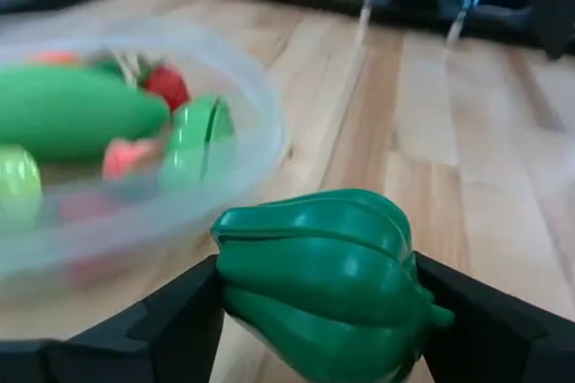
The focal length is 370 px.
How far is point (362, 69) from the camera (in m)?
0.335
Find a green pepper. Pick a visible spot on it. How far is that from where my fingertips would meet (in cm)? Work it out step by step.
Where the fingertips would meet: at (312, 269), depth: about 11.0 cm
Green pepper: at (321, 285), depth: about 7.7 cm
Forward = object depth - fingertip depth = 7.7 - 11.0 = -3.3 cm
Right of the fingertips: about -0.1 cm
Down from the fingertips: about -0.2 cm
Total distance = sqrt(forward^2 + right^2 + down^2) = sqrt((-3.3)^2 + (-0.1)^2 + (-0.2)^2) = 3.3 cm
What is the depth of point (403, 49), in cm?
38.5
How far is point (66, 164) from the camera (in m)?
0.169
